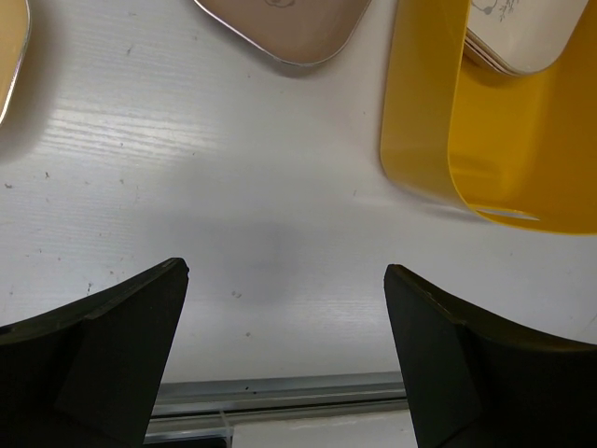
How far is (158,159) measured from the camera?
0.289 meters

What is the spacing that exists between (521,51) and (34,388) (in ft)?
1.362

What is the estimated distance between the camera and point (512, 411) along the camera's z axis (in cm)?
6.2

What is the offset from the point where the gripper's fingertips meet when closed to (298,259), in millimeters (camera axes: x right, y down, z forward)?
(6, 12, 188)

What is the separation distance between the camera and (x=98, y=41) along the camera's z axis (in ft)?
0.868

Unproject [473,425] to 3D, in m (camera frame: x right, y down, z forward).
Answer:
(0.036, 0.041, 0.074)

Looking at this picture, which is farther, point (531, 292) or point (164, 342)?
point (531, 292)

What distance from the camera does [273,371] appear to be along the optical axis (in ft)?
1.146

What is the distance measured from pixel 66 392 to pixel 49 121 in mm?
256

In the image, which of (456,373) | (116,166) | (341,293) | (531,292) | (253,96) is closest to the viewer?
(456,373)

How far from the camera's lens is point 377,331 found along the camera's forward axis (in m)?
0.377

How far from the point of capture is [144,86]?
0.278 metres

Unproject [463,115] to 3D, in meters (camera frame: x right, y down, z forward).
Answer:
(0.164, -0.112, 0.362)

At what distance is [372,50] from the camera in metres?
0.326

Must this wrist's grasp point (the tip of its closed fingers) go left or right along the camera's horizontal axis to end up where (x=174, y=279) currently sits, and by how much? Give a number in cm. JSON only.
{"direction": "left", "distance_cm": 4.0}

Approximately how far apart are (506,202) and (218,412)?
1.196 ft

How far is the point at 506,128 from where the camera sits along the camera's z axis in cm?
38.1

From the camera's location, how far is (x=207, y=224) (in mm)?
309

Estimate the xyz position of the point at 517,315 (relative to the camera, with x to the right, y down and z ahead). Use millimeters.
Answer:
(260, 105, 432)

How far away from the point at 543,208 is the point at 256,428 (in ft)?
1.127

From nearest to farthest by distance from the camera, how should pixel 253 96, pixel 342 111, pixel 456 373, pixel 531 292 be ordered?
pixel 456 373 < pixel 253 96 < pixel 342 111 < pixel 531 292

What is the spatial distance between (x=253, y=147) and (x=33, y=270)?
0.195 m

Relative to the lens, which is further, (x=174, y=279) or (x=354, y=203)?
(x=354, y=203)

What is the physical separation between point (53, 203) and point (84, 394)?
0.242 metres

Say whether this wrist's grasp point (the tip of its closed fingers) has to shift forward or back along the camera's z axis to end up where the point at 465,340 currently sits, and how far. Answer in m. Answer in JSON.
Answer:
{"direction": "back", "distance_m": 0.072}

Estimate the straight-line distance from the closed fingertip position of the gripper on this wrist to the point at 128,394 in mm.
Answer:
70

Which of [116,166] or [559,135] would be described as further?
[559,135]
